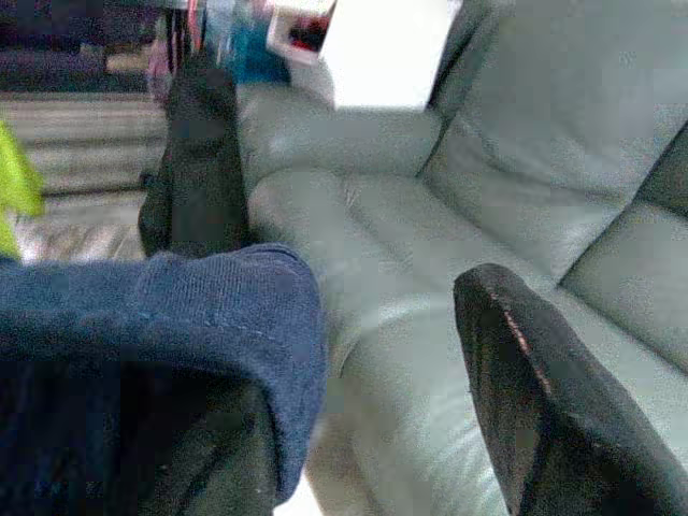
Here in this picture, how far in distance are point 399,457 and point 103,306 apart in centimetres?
60.5

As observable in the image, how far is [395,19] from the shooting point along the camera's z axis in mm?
1099

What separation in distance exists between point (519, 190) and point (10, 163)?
993 mm

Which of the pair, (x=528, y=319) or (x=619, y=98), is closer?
(x=528, y=319)

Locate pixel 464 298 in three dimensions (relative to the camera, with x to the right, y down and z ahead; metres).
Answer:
(0.026, 0.010, 0.096)

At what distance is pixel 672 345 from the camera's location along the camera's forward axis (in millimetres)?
775

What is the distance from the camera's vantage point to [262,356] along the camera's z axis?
7.1cm

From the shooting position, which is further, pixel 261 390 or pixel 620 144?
pixel 620 144

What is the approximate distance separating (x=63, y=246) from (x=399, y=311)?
3.997 ft

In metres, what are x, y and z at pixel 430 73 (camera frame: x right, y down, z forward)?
(0.245, -0.517, 1.249)

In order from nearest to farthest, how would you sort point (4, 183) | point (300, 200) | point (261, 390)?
point (261, 390) → point (4, 183) → point (300, 200)

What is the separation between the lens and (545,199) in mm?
971

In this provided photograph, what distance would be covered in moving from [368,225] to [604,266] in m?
0.494

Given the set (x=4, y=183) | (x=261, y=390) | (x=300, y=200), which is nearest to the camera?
(x=261, y=390)

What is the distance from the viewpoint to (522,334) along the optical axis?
0.227ft

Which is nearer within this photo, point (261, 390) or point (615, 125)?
point (261, 390)

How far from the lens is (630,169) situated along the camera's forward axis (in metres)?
0.904

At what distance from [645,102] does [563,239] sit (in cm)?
30.8

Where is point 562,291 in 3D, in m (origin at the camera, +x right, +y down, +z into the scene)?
(0.459, 0.081, 0.916)

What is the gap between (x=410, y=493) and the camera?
58.6cm

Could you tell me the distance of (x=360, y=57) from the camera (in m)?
1.107

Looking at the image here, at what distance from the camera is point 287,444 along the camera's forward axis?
0.078 metres
